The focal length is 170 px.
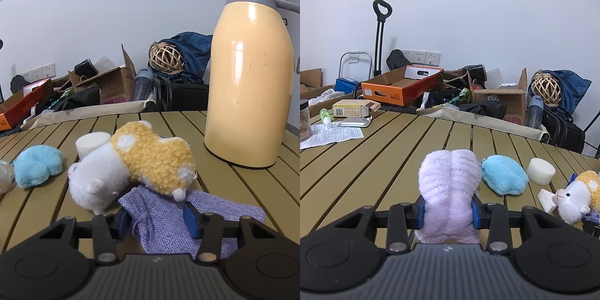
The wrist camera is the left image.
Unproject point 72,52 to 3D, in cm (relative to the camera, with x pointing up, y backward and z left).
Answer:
(59.5, -84.2, 46.9)

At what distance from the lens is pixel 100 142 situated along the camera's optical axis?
10.28 inches

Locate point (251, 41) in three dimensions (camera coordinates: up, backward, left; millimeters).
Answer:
(142, -156, -124)

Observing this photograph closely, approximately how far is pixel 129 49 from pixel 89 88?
0.519m

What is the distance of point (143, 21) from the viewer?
2.634ft

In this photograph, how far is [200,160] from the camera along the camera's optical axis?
25.3 cm

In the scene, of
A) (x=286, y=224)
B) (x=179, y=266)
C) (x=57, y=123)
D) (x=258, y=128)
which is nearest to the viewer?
(x=179, y=266)

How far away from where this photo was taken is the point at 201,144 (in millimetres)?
298

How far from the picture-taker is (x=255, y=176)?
8.22 inches

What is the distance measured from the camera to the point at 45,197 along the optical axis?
19.2 centimetres

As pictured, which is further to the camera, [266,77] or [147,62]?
[147,62]

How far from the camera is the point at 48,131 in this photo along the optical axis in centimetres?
42.6

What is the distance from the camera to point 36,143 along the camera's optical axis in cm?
36.0

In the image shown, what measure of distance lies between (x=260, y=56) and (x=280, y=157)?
0.632 ft

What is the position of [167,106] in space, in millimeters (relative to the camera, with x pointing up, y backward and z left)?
(127, -491, -50)

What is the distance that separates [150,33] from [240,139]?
92.5cm

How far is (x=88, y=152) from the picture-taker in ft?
0.837

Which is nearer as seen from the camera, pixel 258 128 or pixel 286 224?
pixel 286 224

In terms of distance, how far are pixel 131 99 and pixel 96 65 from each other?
39.3cm

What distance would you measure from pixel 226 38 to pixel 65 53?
3.294ft

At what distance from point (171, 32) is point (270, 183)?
99.5 centimetres

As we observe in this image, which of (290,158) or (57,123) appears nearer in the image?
(290,158)

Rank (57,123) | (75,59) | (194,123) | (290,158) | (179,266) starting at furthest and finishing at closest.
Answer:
(75,59), (57,123), (194,123), (290,158), (179,266)
